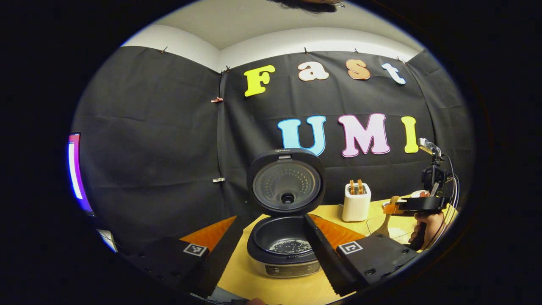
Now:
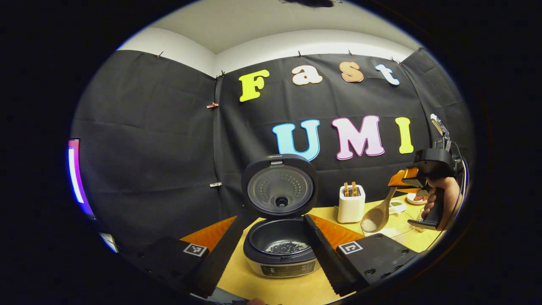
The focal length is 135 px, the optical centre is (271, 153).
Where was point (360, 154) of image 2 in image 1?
[365, 152]
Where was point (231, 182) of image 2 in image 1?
[234, 177]
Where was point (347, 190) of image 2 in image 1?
[353, 188]
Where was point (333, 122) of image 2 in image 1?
[340, 118]
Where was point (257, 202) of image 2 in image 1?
[262, 198]
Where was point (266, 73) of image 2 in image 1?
[272, 69]
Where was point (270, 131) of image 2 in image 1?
[275, 126]
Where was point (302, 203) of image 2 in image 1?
[309, 200]
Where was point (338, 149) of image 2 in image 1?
[344, 146]
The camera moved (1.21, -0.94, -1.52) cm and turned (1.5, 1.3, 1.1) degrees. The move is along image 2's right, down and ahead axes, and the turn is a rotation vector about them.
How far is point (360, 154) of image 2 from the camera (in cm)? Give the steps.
Match in image 1: (365, 152)
Lens distortion: too large to triangulate
Estimated depth ≈ 76.7 cm
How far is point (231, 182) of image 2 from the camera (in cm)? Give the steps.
Match in image 1: (234, 177)
Lens distortion: too large to triangulate
Estimated depth ≈ 102.6 cm
